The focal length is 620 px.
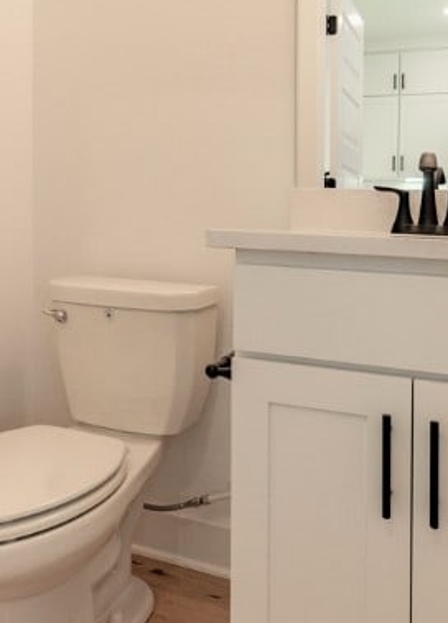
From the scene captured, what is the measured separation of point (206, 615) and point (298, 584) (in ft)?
2.02

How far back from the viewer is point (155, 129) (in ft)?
5.26

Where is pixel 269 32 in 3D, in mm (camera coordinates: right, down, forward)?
(111, -685, 1436)

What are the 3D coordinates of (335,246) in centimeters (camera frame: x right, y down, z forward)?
(16, -10, 91)

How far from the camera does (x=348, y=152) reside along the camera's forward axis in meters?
1.37

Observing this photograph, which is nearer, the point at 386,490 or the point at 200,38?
the point at 386,490

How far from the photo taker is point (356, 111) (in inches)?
53.2

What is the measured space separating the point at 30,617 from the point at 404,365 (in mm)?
817

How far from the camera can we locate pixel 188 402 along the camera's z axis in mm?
1522

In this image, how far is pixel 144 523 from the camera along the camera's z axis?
178cm

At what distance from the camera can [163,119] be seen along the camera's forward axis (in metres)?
1.59

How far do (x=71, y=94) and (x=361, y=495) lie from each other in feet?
4.35

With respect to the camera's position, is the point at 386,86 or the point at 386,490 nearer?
the point at 386,490

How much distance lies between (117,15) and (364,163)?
0.82 metres

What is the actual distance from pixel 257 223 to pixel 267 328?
570 millimetres

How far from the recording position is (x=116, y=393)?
1.53 meters

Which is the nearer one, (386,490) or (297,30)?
(386,490)

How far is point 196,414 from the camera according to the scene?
158 cm

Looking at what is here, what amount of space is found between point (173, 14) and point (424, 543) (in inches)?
52.3

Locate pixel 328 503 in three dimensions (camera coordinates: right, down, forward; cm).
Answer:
(16, 28, 98)

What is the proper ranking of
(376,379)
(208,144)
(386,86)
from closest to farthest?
(376,379)
(386,86)
(208,144)

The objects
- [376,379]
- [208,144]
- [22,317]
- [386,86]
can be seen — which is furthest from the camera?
[22,317]

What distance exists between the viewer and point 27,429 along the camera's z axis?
4.69 ft
